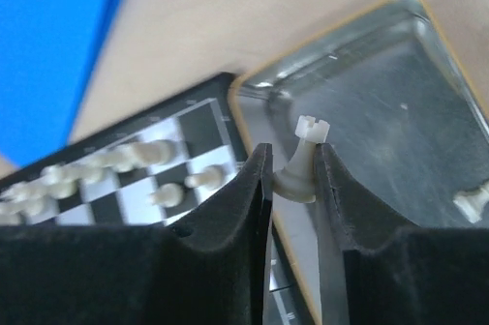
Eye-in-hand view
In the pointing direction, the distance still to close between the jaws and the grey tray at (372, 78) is 0.09 metres.
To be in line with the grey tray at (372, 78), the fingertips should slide 0.05 metres to the right.
